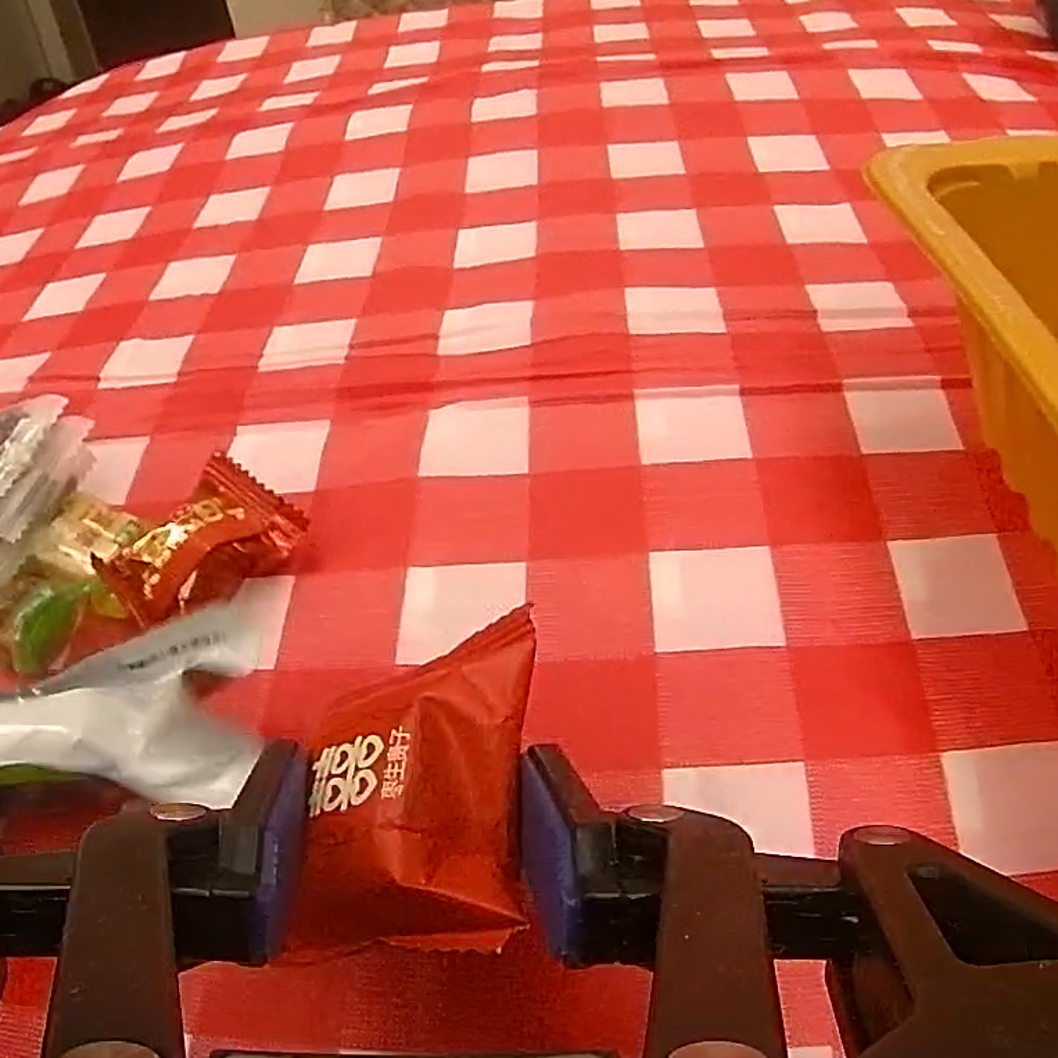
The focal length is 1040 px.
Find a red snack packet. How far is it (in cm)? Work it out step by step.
Position in the image: (233, 533)
Opposite edges: (134, 617), (271, 489)
Size in the image = √((271 − 134)² + (617 − 489)²) = 187 px
Physical size ≈ 4.4 cm
Distance = focal length × physical size / size in the image = 1040 × 4.4 / 187 = 24.5 cm
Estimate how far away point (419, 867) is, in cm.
12.4
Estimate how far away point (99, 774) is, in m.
0.19
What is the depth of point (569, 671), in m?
0.21
